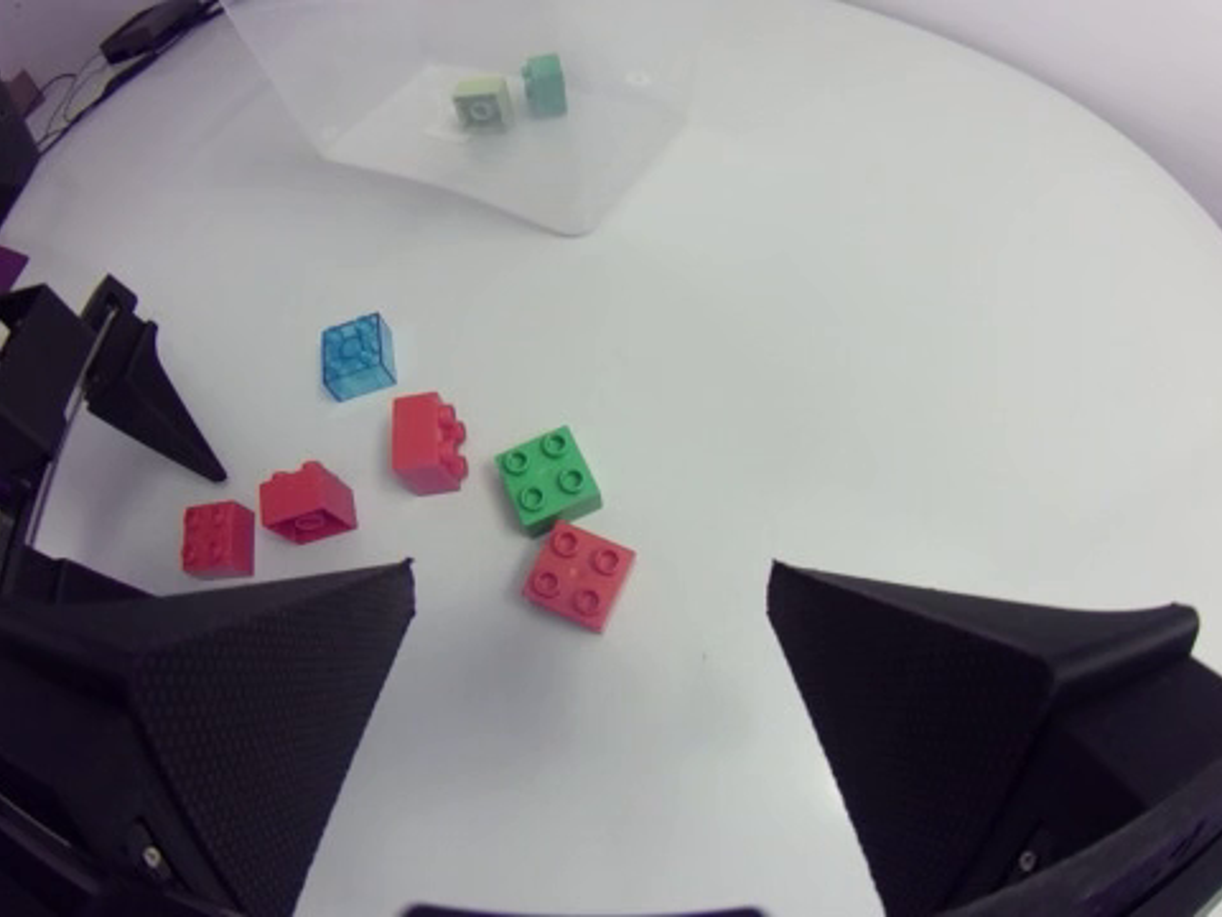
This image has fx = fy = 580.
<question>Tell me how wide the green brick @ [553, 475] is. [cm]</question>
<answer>3.3 cm</answer>
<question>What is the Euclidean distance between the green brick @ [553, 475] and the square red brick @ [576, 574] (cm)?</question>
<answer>3.9 cm</answer>
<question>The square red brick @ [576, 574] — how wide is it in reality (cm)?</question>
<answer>3.2 cm</answer>
